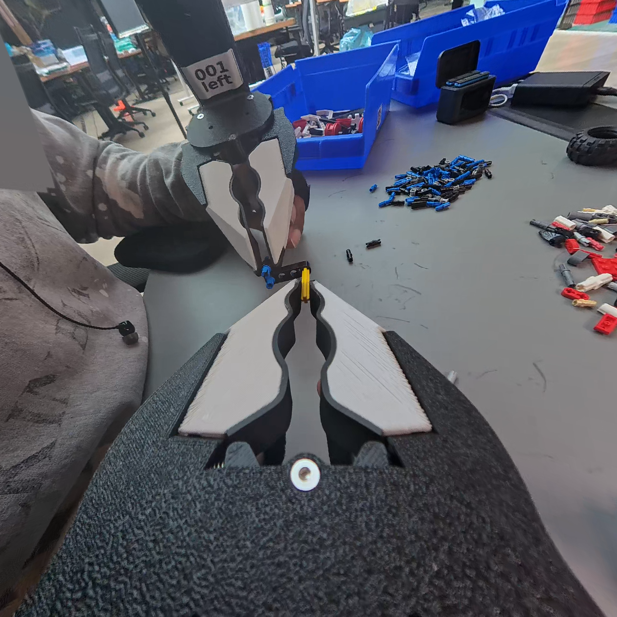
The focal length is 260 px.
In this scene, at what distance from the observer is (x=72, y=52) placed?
10.197ft

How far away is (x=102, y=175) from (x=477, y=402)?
454mm

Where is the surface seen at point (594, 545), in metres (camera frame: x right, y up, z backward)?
(0.134, -0.111, -0.122)

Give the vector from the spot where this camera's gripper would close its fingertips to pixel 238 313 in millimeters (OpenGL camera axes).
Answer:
(-70, -19, -107)

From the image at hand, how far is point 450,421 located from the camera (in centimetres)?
6.6

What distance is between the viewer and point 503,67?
507 millimetres

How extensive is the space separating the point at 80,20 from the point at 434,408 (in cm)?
617.7

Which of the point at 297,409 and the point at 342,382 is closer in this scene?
the point at 342,382

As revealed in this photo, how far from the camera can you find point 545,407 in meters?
0.160

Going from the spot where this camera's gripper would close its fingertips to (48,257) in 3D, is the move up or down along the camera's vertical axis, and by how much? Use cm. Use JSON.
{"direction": "up", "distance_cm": 2.7}

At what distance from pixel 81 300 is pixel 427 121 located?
0.588m

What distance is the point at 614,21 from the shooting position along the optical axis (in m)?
2.970

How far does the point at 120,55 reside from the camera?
405.6 cm

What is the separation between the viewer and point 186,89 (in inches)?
166.98

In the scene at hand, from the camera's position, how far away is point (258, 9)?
2.009 m

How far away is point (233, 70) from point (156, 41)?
20.004ft

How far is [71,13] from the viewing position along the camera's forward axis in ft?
11.761

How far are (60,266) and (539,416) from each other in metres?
0.367

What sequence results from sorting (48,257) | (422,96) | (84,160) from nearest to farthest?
(48,257) → (84,160) → (422,96)

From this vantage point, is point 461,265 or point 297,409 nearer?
point 297,409

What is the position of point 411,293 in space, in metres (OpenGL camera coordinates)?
(0.094, 0.014, -0.235)

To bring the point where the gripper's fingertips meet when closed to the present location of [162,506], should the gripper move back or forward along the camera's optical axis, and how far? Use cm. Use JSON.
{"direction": "back", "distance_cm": 10.6}

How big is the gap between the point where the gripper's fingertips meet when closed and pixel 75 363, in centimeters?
18.0

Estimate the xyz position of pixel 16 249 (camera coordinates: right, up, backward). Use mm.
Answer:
(-211, 42, -186)

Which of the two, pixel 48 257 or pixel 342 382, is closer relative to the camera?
pixel 342 382

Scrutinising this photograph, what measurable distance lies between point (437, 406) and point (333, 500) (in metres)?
0.038

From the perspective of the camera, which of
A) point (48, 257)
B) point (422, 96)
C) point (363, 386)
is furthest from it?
point (422, 96)
